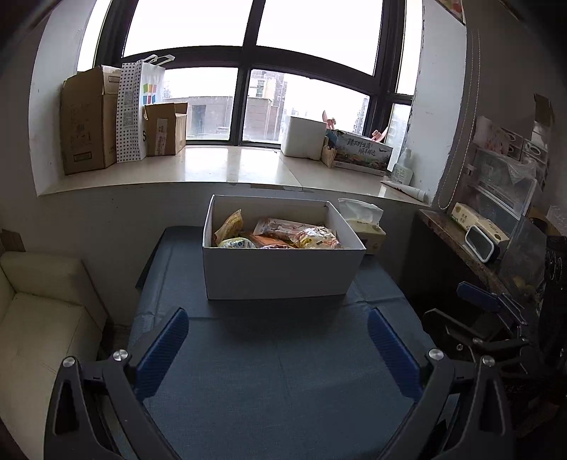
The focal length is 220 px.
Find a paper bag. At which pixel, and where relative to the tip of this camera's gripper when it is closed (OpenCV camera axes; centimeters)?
[136, 109], offset (-50.5, -51.5, 40.4)

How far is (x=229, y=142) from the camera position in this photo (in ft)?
3.170

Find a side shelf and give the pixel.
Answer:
(437, 223)

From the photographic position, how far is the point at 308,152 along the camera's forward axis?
885 millimetres

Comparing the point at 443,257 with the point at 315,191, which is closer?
the point at 315,191

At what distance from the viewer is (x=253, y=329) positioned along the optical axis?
13.72 inches

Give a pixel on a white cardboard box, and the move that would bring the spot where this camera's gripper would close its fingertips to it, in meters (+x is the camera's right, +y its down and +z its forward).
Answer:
[276, 272], offset (-0.005, 0.012, 0.239)

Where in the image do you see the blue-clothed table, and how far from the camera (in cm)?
(276, 372), 29.0 cm

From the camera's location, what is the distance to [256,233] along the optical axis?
0.474 metres

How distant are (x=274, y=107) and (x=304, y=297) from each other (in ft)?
3.066

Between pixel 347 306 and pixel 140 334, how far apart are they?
394mm

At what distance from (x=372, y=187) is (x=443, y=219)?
32.0 centimetres

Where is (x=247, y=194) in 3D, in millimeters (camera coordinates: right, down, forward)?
(-85, -133, 560)

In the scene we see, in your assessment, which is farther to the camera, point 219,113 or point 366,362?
point 219,113

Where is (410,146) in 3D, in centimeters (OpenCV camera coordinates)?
(58.7, -44.5, 78.0)

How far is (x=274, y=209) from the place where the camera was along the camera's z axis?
20.63 inches

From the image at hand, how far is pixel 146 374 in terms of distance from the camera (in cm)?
6.4

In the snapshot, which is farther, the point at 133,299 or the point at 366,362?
the point at 133,299

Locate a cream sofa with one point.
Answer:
(43, 311)

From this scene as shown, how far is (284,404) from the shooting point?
24.7cm

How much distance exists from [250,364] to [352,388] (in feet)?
0.545

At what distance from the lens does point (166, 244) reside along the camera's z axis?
0.494 meters
